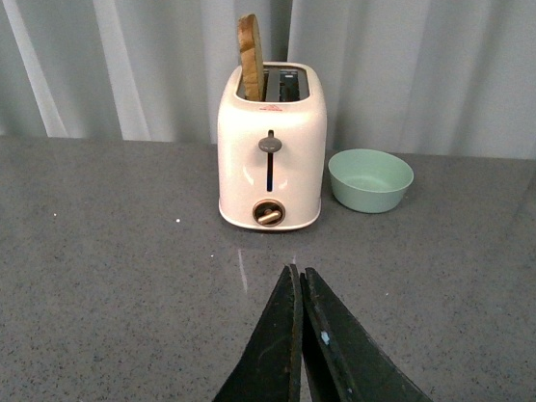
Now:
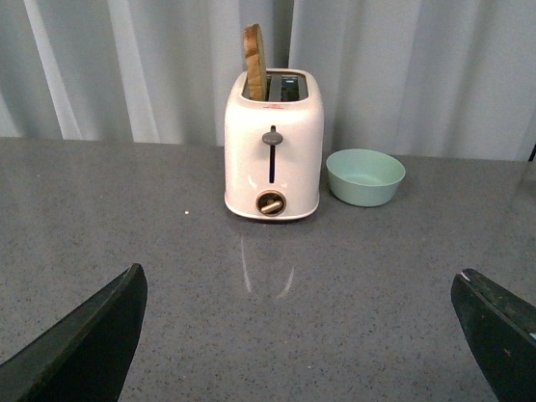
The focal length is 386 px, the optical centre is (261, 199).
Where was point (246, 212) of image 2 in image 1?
[242, 222]
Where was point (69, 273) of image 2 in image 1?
[49, 292]
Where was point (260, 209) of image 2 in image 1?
[257, 219]
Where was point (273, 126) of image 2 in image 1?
[271, 131]
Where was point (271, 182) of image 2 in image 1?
[269, 191]
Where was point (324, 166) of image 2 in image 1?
[326, 170]
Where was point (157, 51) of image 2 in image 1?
[145, 43]
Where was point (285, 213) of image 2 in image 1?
[284, 223]
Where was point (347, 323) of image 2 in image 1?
hidden
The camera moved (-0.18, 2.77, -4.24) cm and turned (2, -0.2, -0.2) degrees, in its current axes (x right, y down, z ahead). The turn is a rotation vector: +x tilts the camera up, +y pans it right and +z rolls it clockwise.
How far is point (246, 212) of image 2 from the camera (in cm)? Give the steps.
In image 1: (242, 222)
Lens distortion: small
Without the rotation = (242, 222) rotated by (-2, 0.2, 0.2) degrees = (243, 235)
Parallax in y = 235 - 212 = 23 px
Pixels from centre = 235 - 199 = 36 px
Depth = (focal length * move down - pixels from centre * move ahead) / parallax = (386 * 2.77 - 36 * (-4.24)) / 23 = (1069.22 - (-152.64)) / 23 = 1221.86 / 23 = 53.1 cm
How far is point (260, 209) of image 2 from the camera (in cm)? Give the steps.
In image 1: (257, 219)
Lens distortion: small
Without the rotation = (257, 219) rotated by (-2, 0.2, 0.2) degrees = (258, 233)
Parallax in y = 233 - 209 = 24 px
Pixels from centre = 233 - 199 = 34 px
Depth = (focal length * move down - pixels from centre * move ahead) / parallax = (386 * 2.77 - 34 * (-4.24)) / 24 = (1069.22 - (-144.16)) / 24 = 1213.38 / 24 = 50.6 cm
